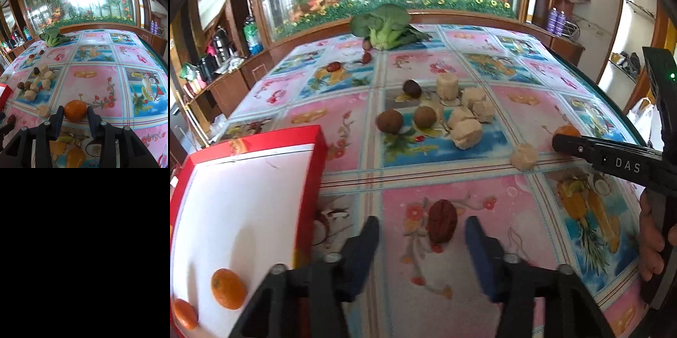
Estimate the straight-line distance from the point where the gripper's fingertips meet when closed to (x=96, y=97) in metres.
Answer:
0.04

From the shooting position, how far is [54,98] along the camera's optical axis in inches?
6.07

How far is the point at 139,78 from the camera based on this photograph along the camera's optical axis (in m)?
0.16

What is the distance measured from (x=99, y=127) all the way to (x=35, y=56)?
0.40 m

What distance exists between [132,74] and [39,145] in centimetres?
21.3

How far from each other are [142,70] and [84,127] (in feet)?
0.67

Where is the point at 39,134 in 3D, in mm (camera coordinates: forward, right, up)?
(52, -38, -45)

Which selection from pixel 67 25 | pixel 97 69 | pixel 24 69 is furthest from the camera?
pixel 67 25

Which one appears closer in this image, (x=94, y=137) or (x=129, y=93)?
(x=94, y=137)

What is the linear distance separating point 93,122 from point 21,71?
1.118ft

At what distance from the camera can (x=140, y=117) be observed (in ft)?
0.34

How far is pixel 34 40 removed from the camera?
3.554ft

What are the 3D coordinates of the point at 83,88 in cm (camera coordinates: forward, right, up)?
(16.1, -0.2, -1.0)

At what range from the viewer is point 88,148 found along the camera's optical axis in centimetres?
8.8

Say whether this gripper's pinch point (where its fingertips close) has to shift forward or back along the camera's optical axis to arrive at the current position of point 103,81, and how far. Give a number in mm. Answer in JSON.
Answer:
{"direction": "forward", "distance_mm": 40}

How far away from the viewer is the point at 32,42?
1.09m

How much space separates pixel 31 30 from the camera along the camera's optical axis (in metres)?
0.94

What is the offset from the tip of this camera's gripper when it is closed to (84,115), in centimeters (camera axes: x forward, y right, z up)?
(-1.9, 1.4, -0.2)

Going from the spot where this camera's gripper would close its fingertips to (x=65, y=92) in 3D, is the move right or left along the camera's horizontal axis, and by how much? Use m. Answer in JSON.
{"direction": "left", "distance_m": 0.026}

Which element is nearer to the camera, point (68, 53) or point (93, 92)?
point (93, 92)

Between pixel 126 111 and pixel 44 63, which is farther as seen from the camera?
pixel 44 63

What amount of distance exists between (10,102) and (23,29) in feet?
4.90

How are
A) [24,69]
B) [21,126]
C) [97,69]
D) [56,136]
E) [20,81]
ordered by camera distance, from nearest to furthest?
[56,136]
[21,126]
[97,69]
[20,81]
[24,69]

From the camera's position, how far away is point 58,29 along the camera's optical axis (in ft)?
1.01

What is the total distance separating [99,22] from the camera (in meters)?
0.88

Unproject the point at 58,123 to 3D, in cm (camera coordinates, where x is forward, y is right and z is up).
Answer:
(7.6, -2.7, -4.3)

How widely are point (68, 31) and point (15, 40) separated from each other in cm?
123.3
